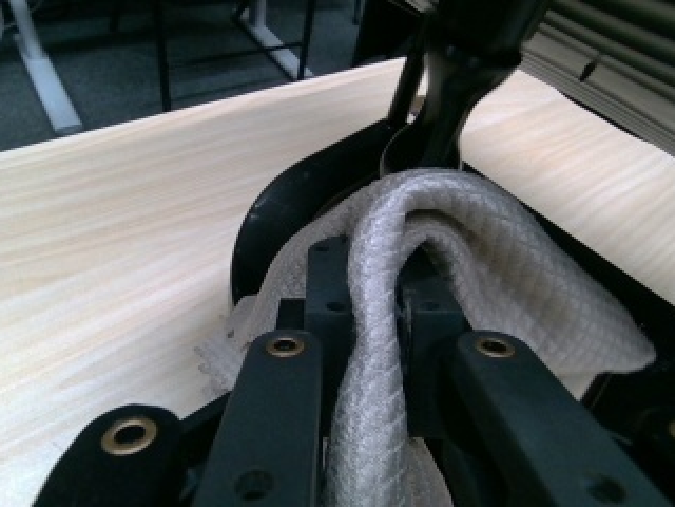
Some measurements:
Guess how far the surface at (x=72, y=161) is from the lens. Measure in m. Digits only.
0.299
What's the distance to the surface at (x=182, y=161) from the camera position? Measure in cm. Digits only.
31.8
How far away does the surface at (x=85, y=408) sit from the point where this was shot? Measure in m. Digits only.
0.206
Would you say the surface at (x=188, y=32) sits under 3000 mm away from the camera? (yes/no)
yes
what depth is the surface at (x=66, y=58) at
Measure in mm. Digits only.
1369
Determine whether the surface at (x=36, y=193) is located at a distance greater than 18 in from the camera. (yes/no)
no
